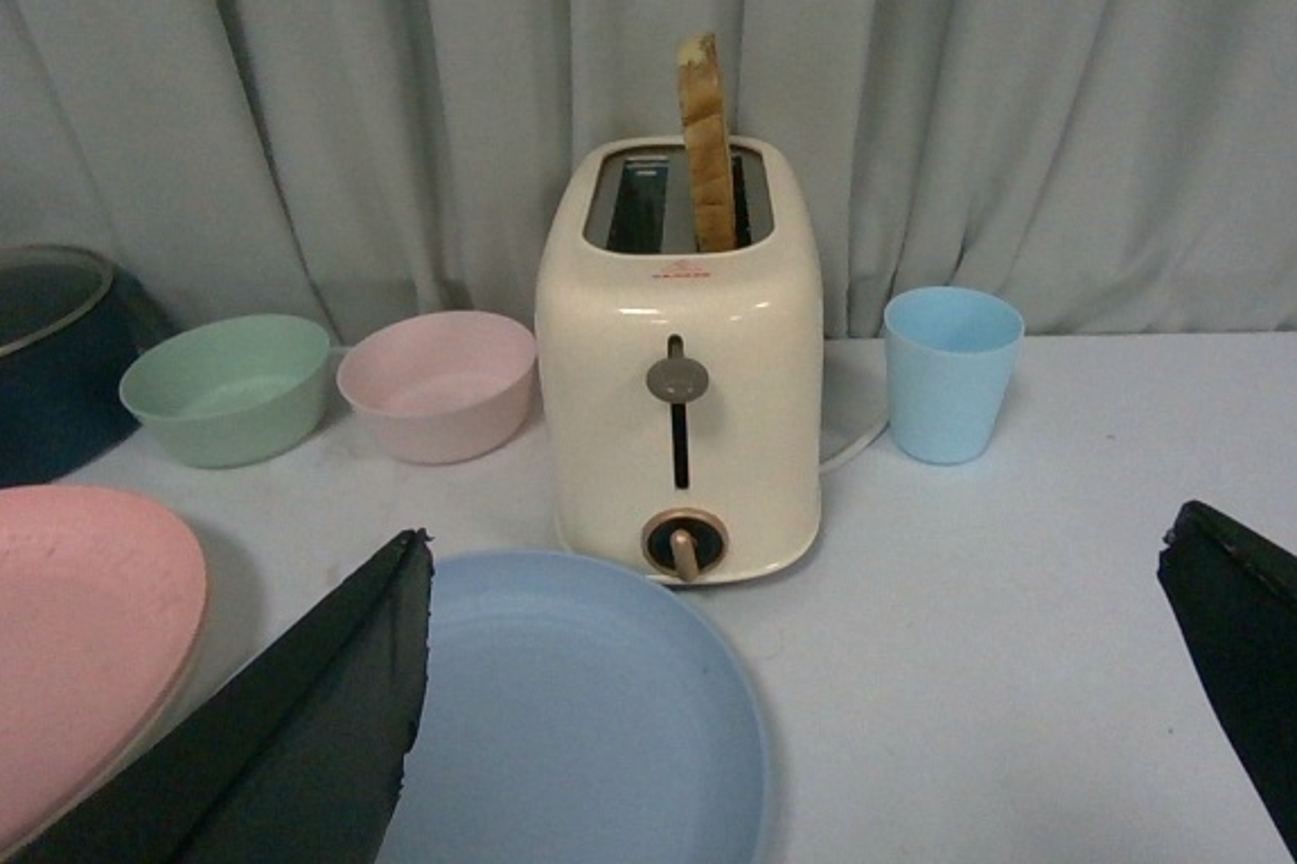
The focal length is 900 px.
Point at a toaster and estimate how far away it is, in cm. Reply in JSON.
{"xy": [680, 355], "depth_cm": 36.3}
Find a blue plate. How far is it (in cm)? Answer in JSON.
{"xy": [589, 729], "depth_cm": 37.1}
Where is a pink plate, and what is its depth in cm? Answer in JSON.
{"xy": [84, 576], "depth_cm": 44.3}
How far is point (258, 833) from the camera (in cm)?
7.2
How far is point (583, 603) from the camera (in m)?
0.42
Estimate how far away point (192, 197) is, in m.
0.55
